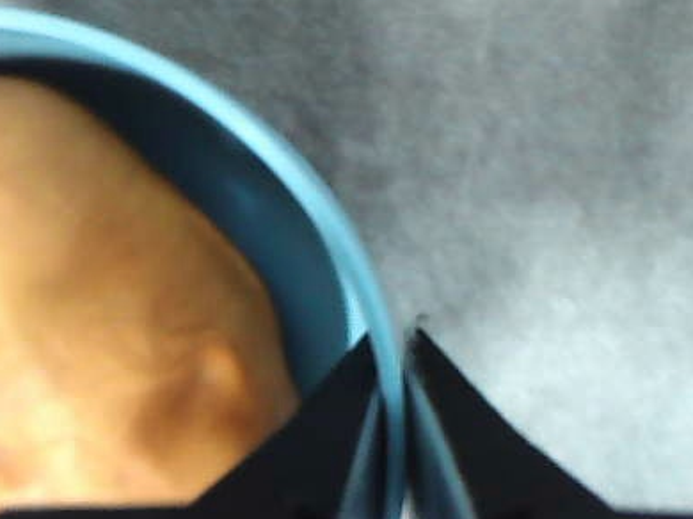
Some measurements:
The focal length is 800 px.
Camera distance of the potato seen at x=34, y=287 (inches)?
4.7 inches.
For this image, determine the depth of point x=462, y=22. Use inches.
5.5 inches.
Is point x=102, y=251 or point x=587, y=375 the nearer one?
Point x=102, y=251.
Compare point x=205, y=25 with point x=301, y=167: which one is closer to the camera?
Point x=301, y=167.
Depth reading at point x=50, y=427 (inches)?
4.6 inches.
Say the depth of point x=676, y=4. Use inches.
5.1 inches.
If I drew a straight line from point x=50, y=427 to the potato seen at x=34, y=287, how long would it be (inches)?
0.8 inches.
